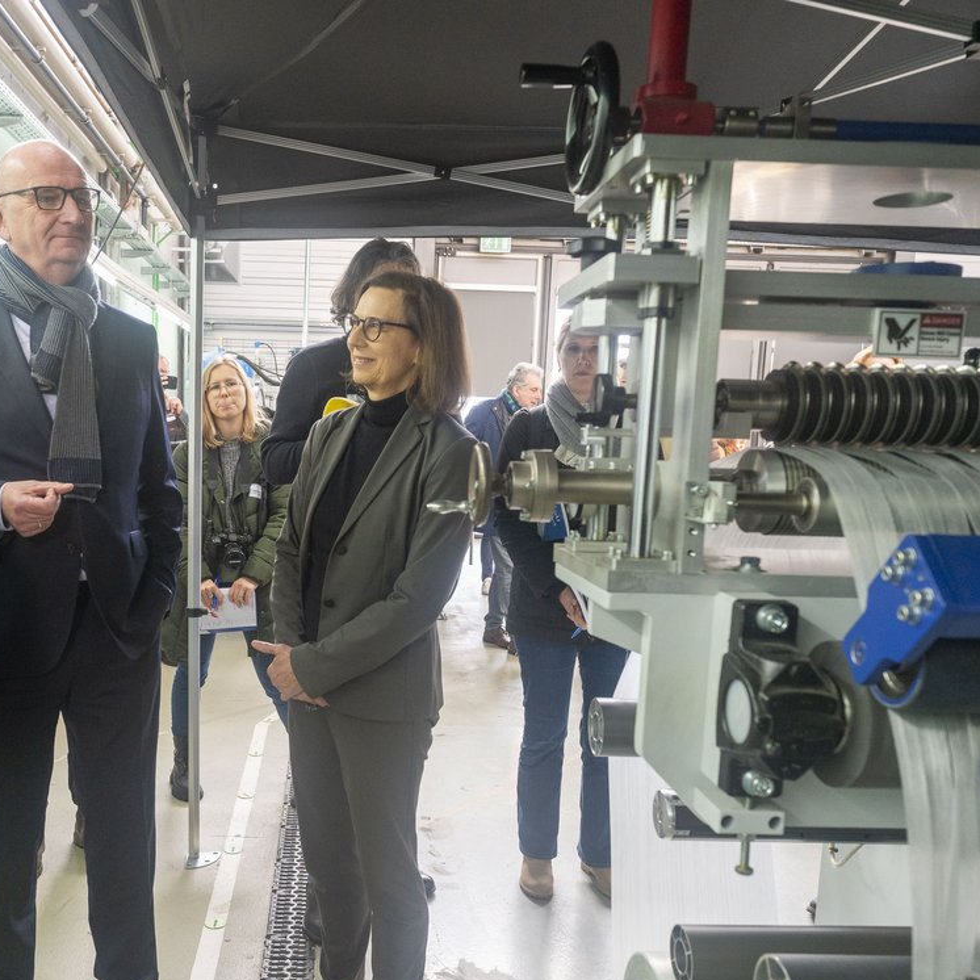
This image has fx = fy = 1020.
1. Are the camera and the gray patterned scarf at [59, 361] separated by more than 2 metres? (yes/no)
No.
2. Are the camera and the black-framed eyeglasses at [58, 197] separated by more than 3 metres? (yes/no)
No.
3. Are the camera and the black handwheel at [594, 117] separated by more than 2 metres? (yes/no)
No.
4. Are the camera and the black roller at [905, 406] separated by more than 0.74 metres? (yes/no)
Yes.
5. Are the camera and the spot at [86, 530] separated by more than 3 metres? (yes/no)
No.
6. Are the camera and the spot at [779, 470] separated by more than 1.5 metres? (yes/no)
No.
